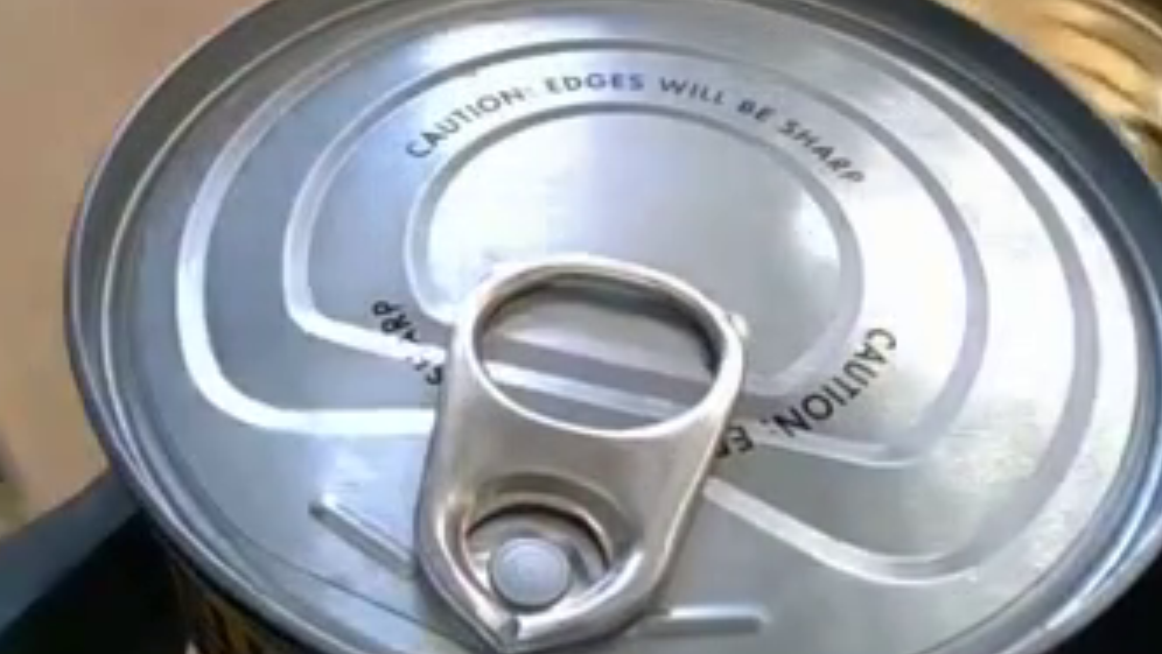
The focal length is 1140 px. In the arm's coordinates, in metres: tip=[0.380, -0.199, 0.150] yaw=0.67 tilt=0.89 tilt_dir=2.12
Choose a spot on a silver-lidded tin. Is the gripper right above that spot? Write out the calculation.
Silver-lidded tin: at (645, 417)
Going straight down, the gripper lands at: (639, 524)
Gap right in the image ~ -0.007 m
Gap up in the image ~ -0.003 m
Image right, in the arm's axes = (cos(yaw), sin(yaw)) = (cos(0.67), sin(0.67)) = (0.784, 0.621)
Image up, in the arm's axes = (-sin(yaw), cos(yaw)) = (-0.621, 0.784)
Move = gap right * image right + gap up * image up = -0.007 * (0.784, 0.621) + (-0.003) * (-0.621, 0.784) = (-0.004, -0.007) m
Goal = tip + move = (0.380, -0.199) + (-0.004, -0.007) = (0.376, -0.206) m
Length of the move = sqrt((-0.004)**2 + (-0.007)**2) = 0.008 m
Lined up (within 0.02 m)? 0.008 < 0.02, so yes
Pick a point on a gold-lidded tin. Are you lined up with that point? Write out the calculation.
Gold-lidded tin: at (1146, 85)
Going straight down, the gripper lands at: (639, 524)
Gap right in the image ~ 0.113 m
Gap up in the image ~ 0.111 m
Image right, in the arm's axes = (cos(yaw), sin(yaw)) = (cos(0.67), sin(0.67)) = (0.784, 0.621)
Image up, in the arm's axes = (-sin(yaw), cos(yaw)) = (-0.621, 0.784)
Move = gap right * image right + gap up * image up = 0.113 * (0.784, 0.621) + 0.111 * (-0.621, 0.784) = (0.020, 0.157) m
Goal = tip + move = (0.380, -0.199) + (0.020, 0.157) = (0.400, -0.042) m
Length of the move = sqrt(0.020**2 + 0.157**2) = 0.158 m
Lined up (within 0.02 m)? 0.158 >= 0.02, so no
